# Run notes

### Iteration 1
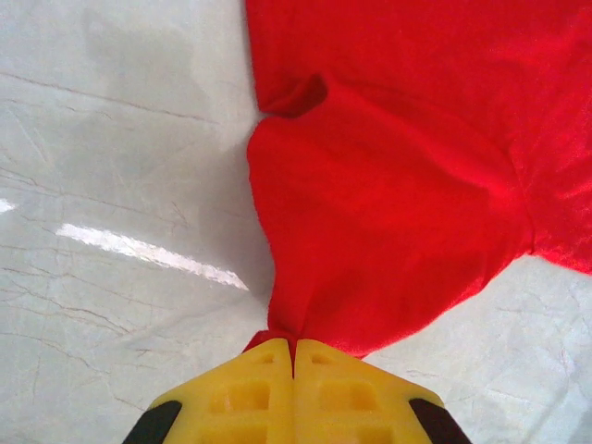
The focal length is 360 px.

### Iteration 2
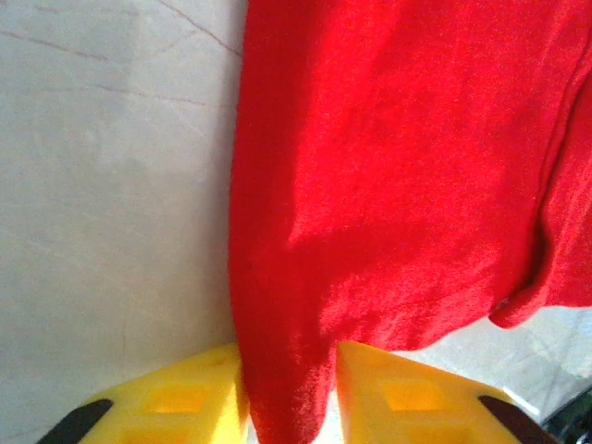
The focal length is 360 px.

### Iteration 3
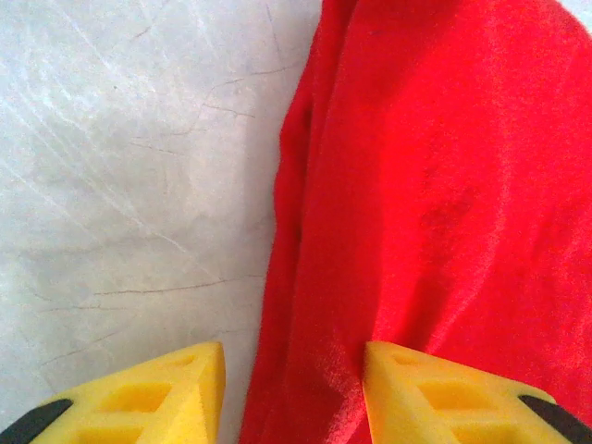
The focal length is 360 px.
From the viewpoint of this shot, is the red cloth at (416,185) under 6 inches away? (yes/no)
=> Yes
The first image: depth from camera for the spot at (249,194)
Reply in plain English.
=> The spot at (249,194) lies at roughly 6.1 inches from the camera.
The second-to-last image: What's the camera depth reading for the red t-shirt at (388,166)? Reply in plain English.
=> The estimated depth of the red t-shirt at (388,166) from the camera is 3.6 inches.
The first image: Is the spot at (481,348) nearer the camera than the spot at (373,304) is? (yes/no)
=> No
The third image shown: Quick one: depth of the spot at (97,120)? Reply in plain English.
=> In camera coordinates, the spot at (97,120) has a depth of 3.2 inches.
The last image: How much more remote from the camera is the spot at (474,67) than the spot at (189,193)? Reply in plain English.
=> The additional distance from the camera to the spot at (474,67), beyond the spot at (189,193), is 0.8 inches.
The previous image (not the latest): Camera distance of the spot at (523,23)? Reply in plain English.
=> From the look of it, the spot at (523,23) is 3.9 inches from the camera.
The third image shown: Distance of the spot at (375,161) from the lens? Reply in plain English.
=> Measured from the camera, the spot at (375,161) is 3.9 inches away.
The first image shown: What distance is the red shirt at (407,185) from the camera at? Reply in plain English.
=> The range from the camera to the red shirt at (407,185) is 7.0 inches.
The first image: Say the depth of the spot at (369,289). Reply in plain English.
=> Seen from the camera, the spot at (369,289) lies at a depth of 7.4 inches.
